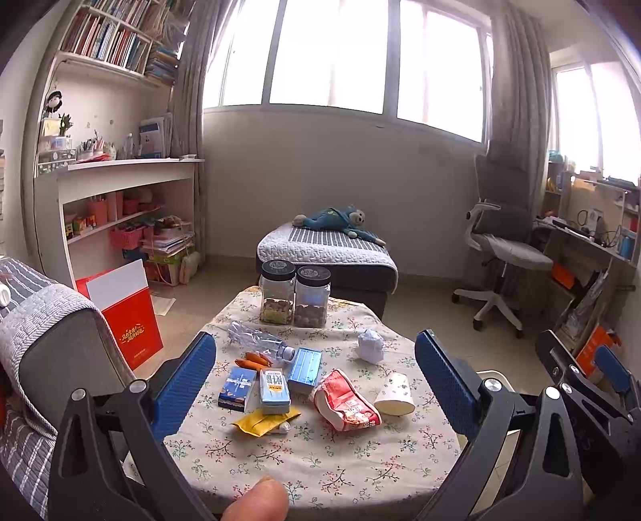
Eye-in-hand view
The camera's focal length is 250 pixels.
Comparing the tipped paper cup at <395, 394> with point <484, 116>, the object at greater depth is point <484, 116>.
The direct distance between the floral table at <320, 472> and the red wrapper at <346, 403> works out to 0.147 metres.
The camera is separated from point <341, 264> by 0.941 metres.
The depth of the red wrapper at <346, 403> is 0.413 metres.
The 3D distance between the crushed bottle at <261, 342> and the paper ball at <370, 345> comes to 0.262 metres.
